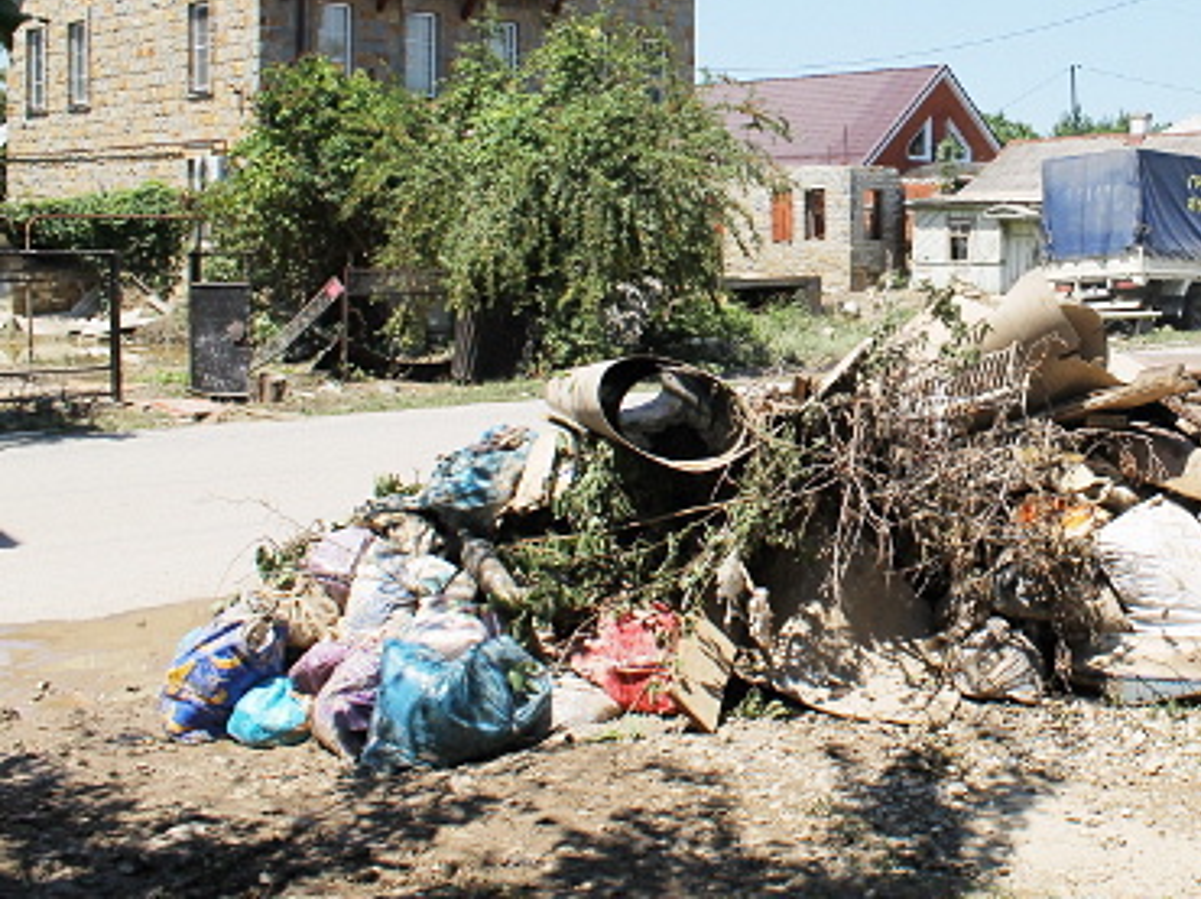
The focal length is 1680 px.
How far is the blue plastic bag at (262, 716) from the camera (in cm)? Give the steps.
Endpoints: (226, 723), (308, 723)
Actual size ≈ 30.8 cm
Apparent size = 308 - 226 = 82 px
Distance = focal length * actual size / apparent size = 1680 * 30.8 / 82 = 631.0 cm
